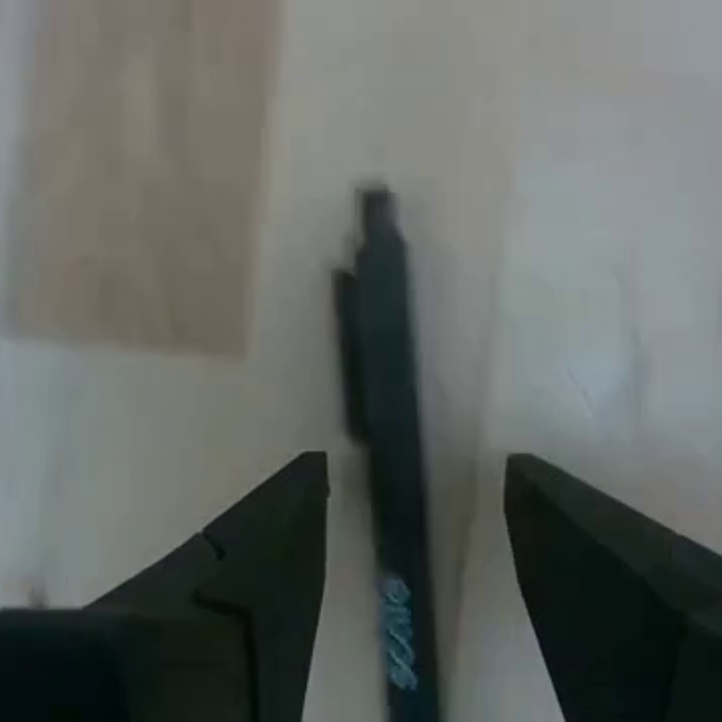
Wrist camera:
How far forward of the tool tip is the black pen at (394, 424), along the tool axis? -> 0.6 cm
